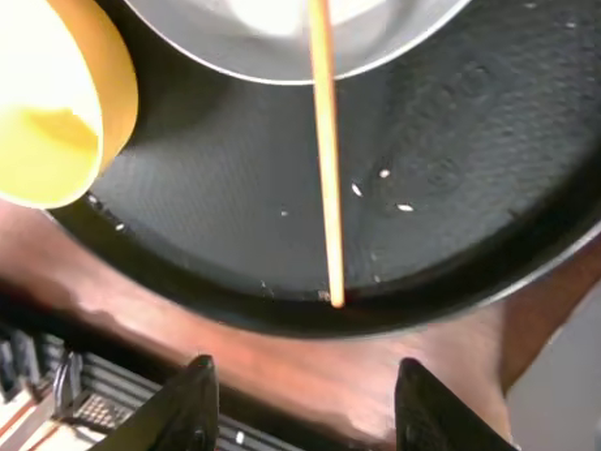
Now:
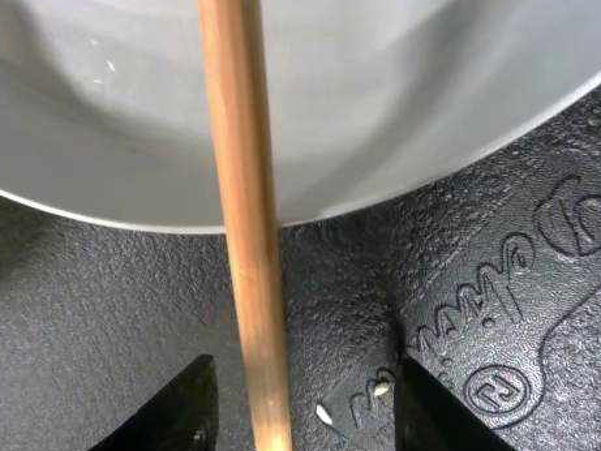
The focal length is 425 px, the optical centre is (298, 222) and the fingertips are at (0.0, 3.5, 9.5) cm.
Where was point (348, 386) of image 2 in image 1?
[369, 173]
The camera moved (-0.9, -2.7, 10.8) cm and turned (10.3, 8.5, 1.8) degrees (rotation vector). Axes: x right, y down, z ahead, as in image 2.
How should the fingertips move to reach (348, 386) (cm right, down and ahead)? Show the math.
Match in image 1: (369, 173)
Lens distortion: small
With the camera's turn undone = (369, 173) rotated by (-10.3, -8.5, -1.8) degrees = (305, 249)
Disparity in y = 249 - 386 = -137 px
Pixels from centre = 249 - 222 = 27 px
Depth = (focal length * move down - pixels from centre * move ahead) / disparity = (425 * (-2.7) - 27 * 10.8) / (-137) = (-1147.5 - 291.6) / (-137) = -1439.1 / (-137) = 10.5 cm
Right of the camera = (x - centre x) * depth / focal length = (348 - 298) * 10.5 / 425 = 1.2 cm
Down from the camera = (y - centre y) * depth / focal length = (386 - 222) * 10.5 / 425 = 4.1 cm
Offset = (right, down, depth) - fingertips = (1.2, 4.1, 10.5) - (0.0, 3.5, 9.5) = (1.2, 0.6, 1.0) cm
If I closed now, would that point be between the fingertips? maybe
